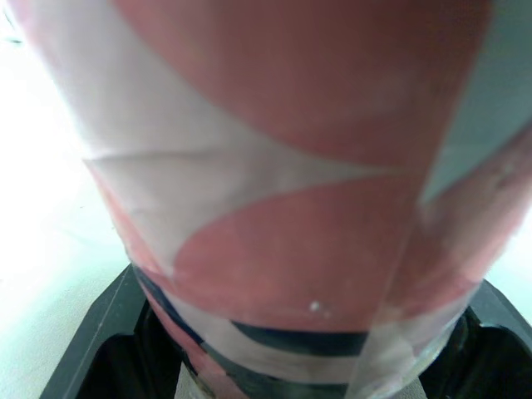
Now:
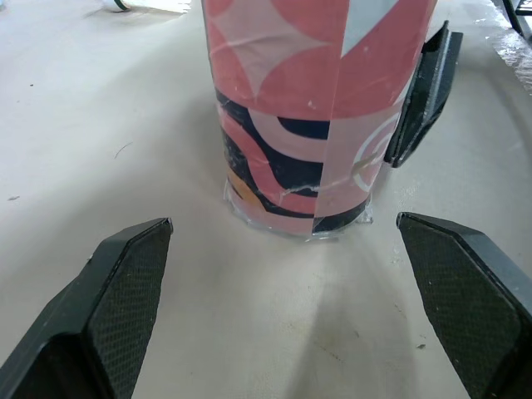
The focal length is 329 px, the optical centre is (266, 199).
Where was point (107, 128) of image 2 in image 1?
out of view
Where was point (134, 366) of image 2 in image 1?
on the gripper
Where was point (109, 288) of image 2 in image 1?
on the gripper
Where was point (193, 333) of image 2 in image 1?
out of view
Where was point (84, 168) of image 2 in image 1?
out of view
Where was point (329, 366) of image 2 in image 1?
out of view
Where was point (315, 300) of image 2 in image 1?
out of view
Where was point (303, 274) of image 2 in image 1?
out of view
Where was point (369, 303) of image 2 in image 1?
out of view
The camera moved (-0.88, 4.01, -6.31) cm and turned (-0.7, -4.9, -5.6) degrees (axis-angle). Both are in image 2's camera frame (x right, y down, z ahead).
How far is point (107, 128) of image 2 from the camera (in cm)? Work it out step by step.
Same point in image 1: out of view, so can't triangulate
Estimated depth ≈ 17.5 cm
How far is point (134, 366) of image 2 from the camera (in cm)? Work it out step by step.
Same point in image 1: it moves with the camera, so can't triangulate
Estimated depth ≈ 7.2 cm
